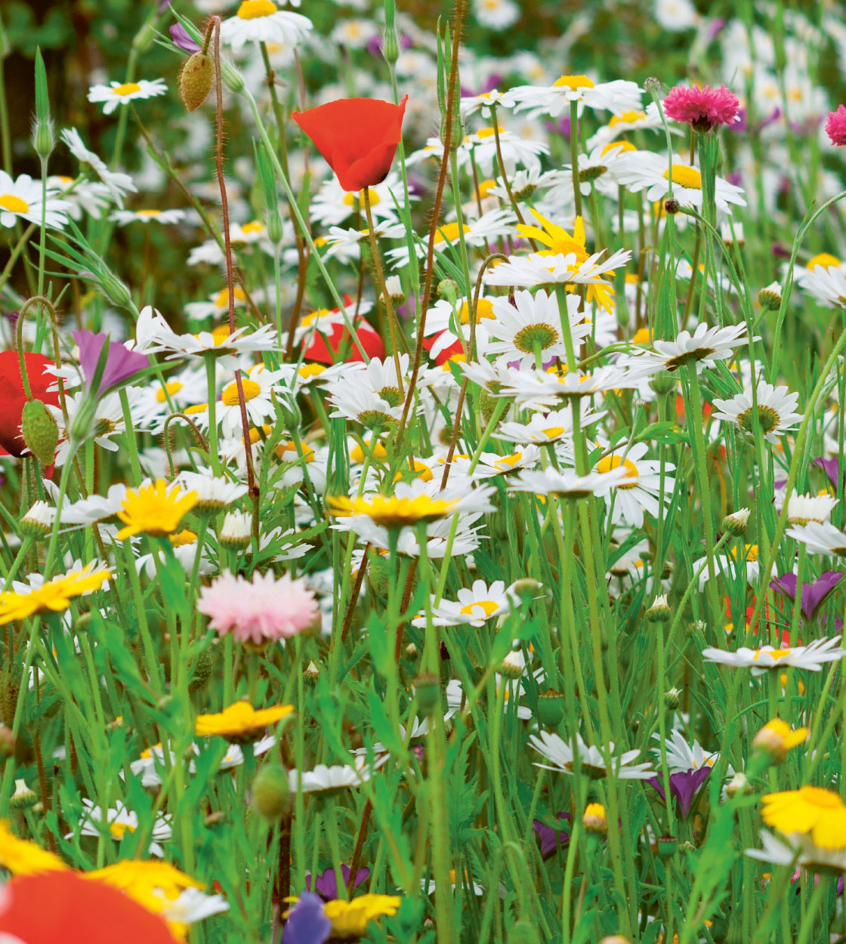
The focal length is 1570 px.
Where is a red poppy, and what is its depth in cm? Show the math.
Location: (355, 137)
Opposite edges: (291, 113), (395, 152)
Apparent span = sqrt((395 - 291)^2 + (152 - 113)^2) = 111 px
True span ≈ 4.8 cm
Depth = focal length * true span / apparent span = 1570 * 4.8 / 111 = 67.9 cm
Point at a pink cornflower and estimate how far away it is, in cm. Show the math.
Location: (257, 607)
Opposite edges: (196, 604), (318, 611)
Apparent span = sqrt((318 - 196)^2 + (611 - 604)^2) = 122 px
True span ≈ 3.7 cm
Depth = focal length * true span / apparent span = 1570 * 3.7 / 122 = 47.6 cm
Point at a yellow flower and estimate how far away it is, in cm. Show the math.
Location: (392, 509)
Opposite edges: (327, 506), (452, 510)
Apparent span = sqrt((452 - 327)^2 + (510 - 506)^2) = 125 px
True span ≈ 3.9 cm
Depth = focal length * true span / apparent span = 1570 * 3.9 / 125 = 49.0 cm
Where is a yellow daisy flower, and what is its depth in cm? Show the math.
Location: (240, 720)
Opposite edges: (195, 728), (293, 710)
Apparent span = sqrt((293 - 195)^2 + (728 - 710)^2) = 100 px
True span ≈ 3.0 cm
Depth = focal length * true span / apparent span = 1570 * 3.0 / 100 = 47.1 cm
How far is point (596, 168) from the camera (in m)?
0.851
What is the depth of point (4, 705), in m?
0.632
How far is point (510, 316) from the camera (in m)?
0.627
